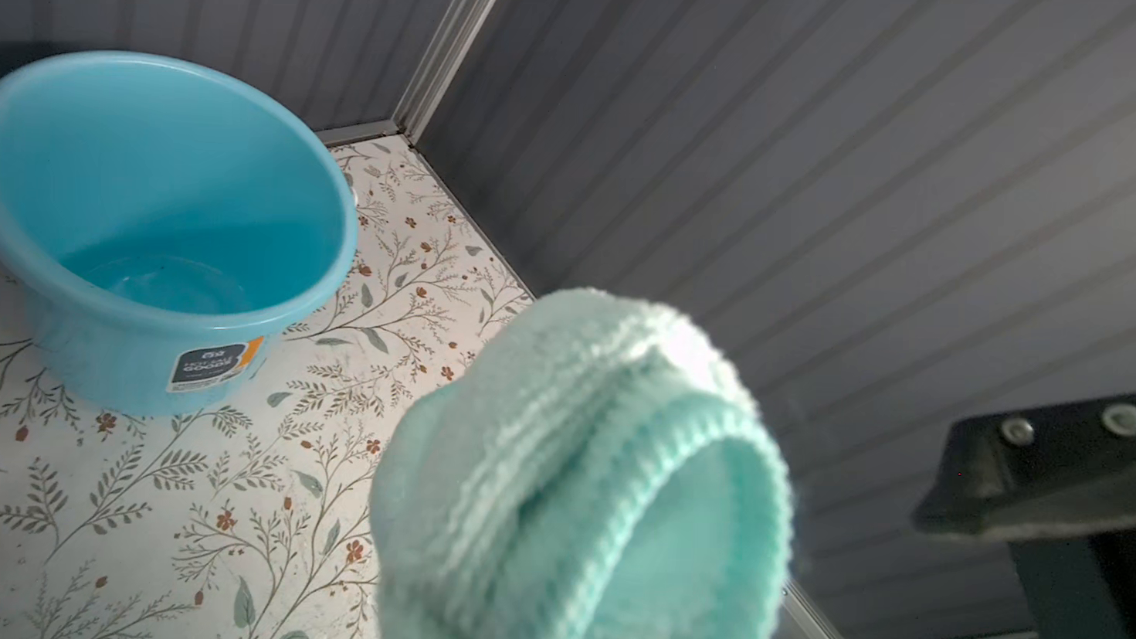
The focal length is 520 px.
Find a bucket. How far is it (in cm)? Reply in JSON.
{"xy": [157, 199], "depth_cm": 42.6}
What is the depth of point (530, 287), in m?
0.834
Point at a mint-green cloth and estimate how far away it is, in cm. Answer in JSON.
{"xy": [533, 550], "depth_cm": 7.1}
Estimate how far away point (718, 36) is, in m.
0.580
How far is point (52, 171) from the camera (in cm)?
33.5
